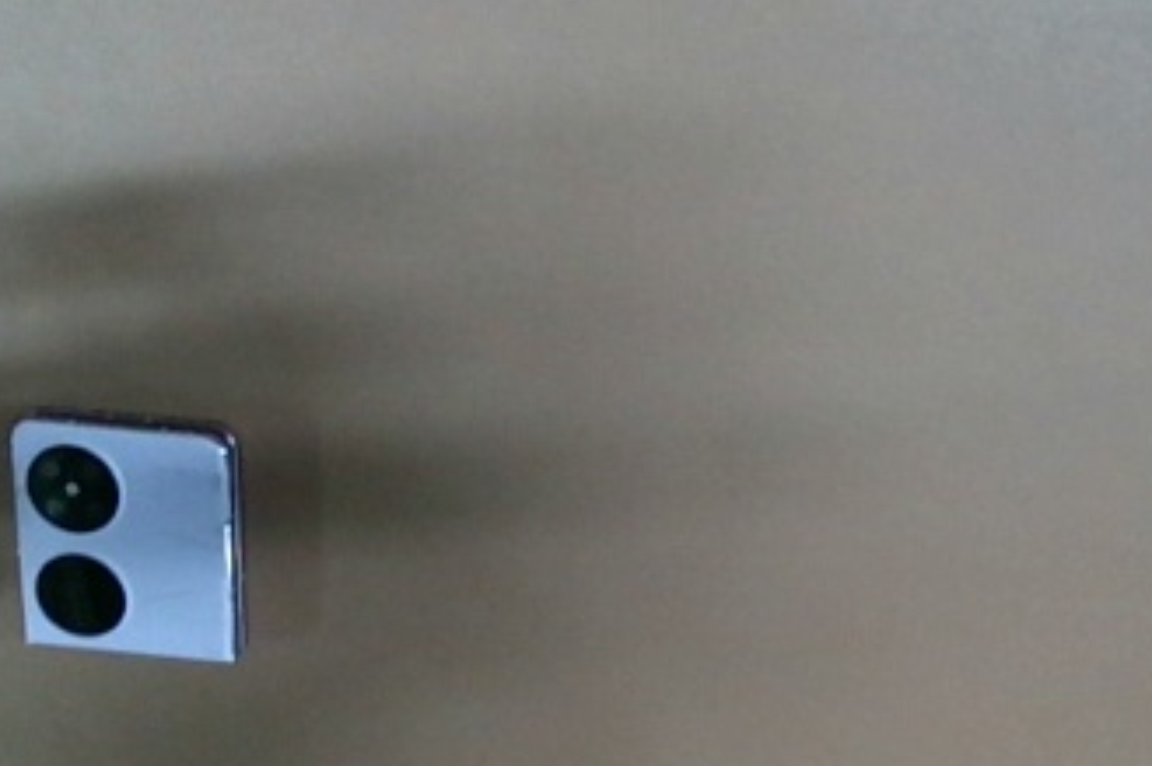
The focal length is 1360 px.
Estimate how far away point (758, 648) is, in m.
0.483
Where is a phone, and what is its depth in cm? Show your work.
Position in the image: (127, 498)
Edge pixels: (19, 535), (239, 535)
Size in the image = 239 - 19 = 220 px
Real size: about 7.7 cm
Distance = focal length * real size / size in the image = 1360 * 7.7 / 220 = 47.6 cm
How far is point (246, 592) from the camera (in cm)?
48.3
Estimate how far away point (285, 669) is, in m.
0.492
